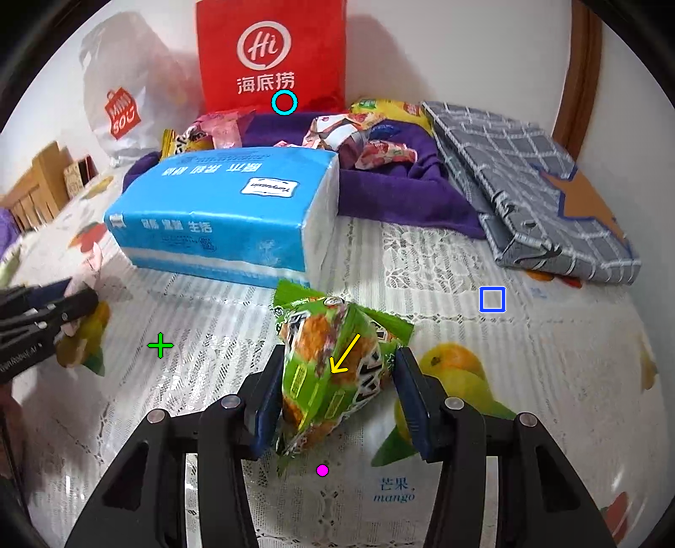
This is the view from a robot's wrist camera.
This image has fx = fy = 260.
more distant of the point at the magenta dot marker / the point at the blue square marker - the point at the blue square marker
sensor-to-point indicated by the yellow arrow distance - 0.079 metres
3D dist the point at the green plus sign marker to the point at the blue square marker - 0.209 metres
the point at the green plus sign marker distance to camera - 0.122 metres
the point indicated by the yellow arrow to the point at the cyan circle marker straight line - 0.385 metres
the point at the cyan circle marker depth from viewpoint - 0.307 metres
